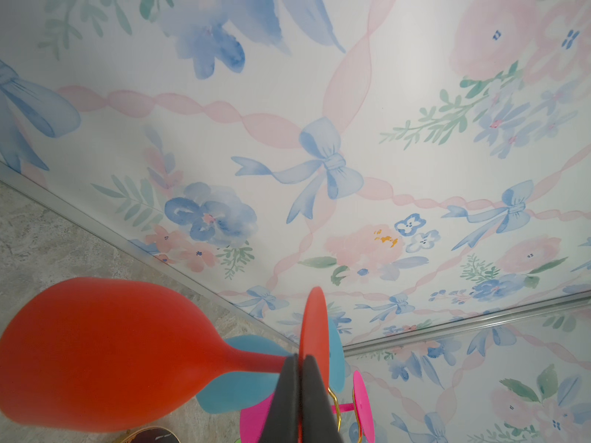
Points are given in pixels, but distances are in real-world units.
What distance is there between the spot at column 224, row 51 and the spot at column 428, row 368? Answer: Roughly 1.019 m in a straight line.
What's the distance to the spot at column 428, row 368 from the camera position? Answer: The depth is 0.843 m.
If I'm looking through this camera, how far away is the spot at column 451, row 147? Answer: 0.375 m from the camera.
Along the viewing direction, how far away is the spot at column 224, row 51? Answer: Roughly 0.268 m.
